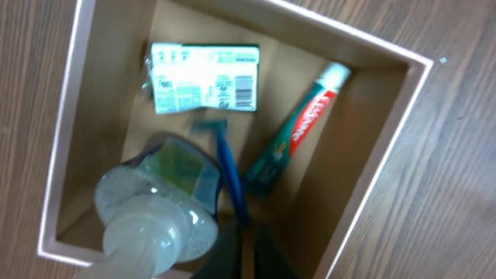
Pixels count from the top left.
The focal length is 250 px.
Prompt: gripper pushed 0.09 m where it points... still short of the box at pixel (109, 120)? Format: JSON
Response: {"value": true}

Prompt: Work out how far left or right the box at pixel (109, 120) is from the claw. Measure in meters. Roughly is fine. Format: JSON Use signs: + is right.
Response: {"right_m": -0.11}

